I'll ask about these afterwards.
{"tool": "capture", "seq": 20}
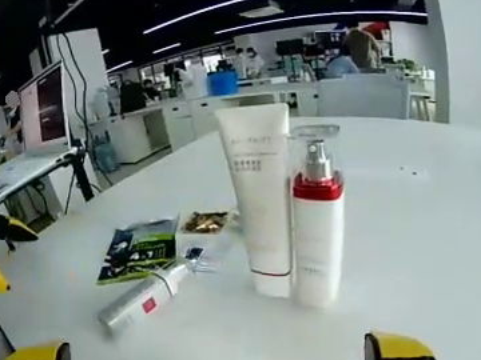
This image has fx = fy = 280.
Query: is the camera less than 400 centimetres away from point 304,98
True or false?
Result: true
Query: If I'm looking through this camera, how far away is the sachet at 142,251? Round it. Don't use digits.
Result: thirty-eight centimetres
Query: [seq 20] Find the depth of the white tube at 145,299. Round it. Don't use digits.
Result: twenty-six centimetres
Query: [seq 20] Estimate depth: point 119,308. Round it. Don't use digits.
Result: twenty-four centimetres
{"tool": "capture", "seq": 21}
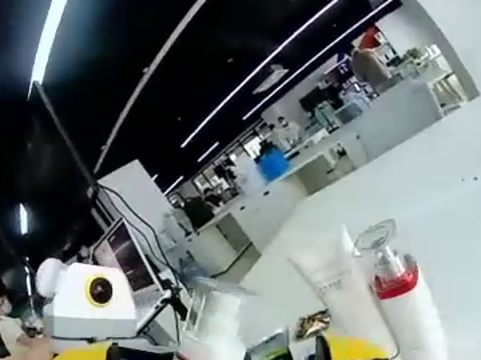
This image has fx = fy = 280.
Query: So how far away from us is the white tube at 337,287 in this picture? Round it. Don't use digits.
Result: twenty-two centimetres
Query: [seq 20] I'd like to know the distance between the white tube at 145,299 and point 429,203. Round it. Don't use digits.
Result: forty-three centimetres
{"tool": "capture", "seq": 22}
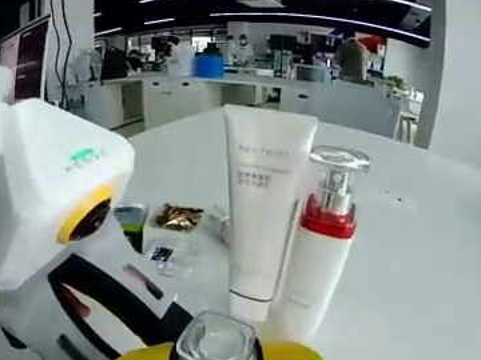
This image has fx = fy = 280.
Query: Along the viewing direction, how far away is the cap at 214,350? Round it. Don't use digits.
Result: nine centimetres
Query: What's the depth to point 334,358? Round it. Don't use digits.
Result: twenty centimetres
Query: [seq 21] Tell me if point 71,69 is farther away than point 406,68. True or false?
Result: false
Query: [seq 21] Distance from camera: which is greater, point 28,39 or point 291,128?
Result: point 291,128
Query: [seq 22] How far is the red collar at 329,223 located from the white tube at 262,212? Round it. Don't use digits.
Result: five centimetres
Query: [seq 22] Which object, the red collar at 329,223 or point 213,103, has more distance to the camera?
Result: point 213,103
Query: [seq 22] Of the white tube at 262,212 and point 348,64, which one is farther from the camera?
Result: point 348,64
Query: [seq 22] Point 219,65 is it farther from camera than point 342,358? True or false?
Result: true
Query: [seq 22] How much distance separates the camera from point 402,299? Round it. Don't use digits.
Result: twenty-six centimetres
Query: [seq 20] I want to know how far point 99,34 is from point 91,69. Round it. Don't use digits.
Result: ninety-seven centimetres
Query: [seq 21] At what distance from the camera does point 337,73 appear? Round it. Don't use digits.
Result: four hundred fifty-seven centimetres
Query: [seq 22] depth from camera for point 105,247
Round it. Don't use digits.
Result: thirteen centimetres
